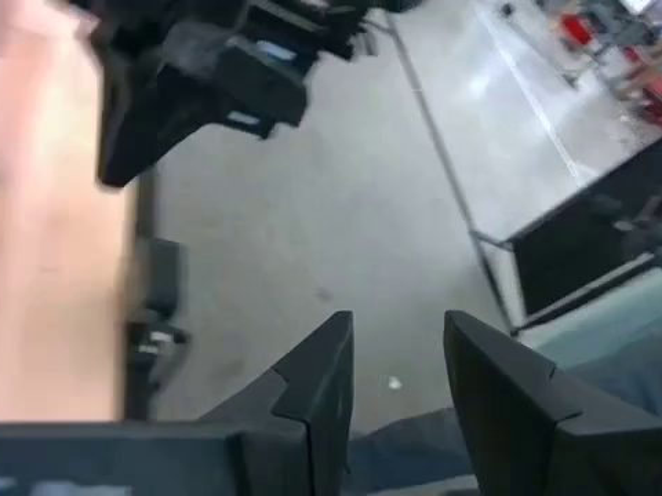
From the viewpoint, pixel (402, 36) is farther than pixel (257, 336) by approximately 1.98 m.
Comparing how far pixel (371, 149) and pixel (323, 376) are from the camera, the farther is pixel (371, 149).
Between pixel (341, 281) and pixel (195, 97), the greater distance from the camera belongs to pixel (341, 281).
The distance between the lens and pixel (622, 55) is 5.29 m.
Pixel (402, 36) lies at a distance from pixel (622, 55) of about 3.76 m.
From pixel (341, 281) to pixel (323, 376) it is 1.57 m.
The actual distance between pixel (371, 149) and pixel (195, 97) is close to 2.09 m.
